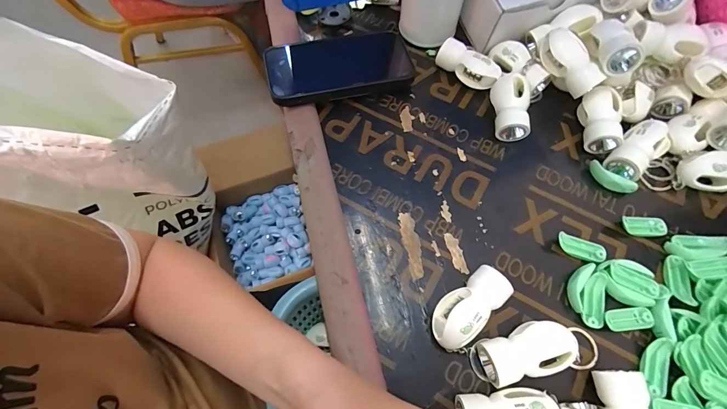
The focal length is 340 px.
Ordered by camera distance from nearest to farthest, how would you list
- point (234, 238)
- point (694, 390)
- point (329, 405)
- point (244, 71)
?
1. point (329, 405)
2. point (694, 390)
3. point (234, 238)
4. point (244, 71)

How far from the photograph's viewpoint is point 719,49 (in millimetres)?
318

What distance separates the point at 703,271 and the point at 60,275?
469 mm

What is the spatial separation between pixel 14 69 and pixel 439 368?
710 millimetres

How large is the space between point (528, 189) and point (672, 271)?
0.125 m

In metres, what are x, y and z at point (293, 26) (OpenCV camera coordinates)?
(-0.083, -0.212, 0.402)

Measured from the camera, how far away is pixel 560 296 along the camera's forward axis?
275 mm

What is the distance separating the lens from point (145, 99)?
0.556m

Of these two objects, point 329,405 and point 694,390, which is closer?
point 329,405

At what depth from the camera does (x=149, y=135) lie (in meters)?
0.475

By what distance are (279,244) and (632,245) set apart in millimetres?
786

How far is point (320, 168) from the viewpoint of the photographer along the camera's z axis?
12.55 inches

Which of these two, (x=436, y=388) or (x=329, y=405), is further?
(x=436, y=388)

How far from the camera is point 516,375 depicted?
0.772 feet

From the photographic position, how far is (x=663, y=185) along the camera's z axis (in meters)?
0.309

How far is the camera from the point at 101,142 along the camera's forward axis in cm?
43.2

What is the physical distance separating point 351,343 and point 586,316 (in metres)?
0.182

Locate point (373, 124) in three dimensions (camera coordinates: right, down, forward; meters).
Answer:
(0.010, -0.080, 0.340)

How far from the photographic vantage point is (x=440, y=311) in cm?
25.4

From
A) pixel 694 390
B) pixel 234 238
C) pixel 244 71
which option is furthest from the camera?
pixel 244 71

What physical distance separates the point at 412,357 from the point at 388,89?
0.831ft

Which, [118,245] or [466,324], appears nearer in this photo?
[466,324]

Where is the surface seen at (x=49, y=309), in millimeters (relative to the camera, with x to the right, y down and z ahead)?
(-197, 66, 213)
